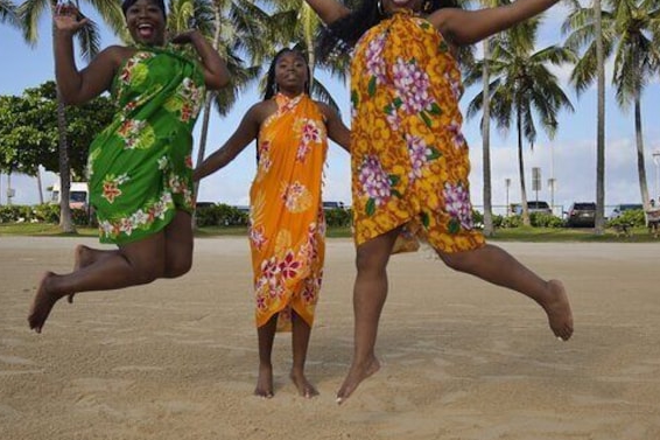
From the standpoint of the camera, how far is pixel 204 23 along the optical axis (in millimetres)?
37289

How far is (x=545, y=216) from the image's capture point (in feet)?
131

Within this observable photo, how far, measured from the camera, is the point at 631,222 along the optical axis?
35.6m

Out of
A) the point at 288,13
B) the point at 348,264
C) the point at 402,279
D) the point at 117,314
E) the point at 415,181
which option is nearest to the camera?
the point at 415,181

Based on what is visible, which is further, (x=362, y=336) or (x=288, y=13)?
(x=288, y=13)

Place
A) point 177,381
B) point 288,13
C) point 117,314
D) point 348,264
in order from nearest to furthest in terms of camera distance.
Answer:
point 177,381
point 117,314
point 348,264
point 288,13

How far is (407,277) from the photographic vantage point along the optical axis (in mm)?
11505

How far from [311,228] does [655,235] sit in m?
26.3

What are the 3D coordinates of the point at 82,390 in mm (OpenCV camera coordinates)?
(-1312, 900, 3941)

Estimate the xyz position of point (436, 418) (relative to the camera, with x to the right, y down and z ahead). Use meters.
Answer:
(0.50, 0.92, 3.49)

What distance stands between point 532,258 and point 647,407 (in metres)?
13.0

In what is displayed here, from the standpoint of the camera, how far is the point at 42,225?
3578 cm

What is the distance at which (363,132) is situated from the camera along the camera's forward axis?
3.65 meters

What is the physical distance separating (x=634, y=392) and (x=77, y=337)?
383cm

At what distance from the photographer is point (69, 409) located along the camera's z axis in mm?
3578

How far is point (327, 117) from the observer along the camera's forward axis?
13.9ft

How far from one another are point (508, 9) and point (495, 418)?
1900 millimetres

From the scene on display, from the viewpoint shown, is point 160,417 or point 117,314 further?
point 117,314

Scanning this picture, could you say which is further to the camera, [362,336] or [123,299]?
[123,299]

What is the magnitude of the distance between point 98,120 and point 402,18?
4076cm

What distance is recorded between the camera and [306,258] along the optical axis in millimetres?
3957

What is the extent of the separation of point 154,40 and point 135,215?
3.31ft

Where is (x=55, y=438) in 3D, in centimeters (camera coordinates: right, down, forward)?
(-115, 91, 312)
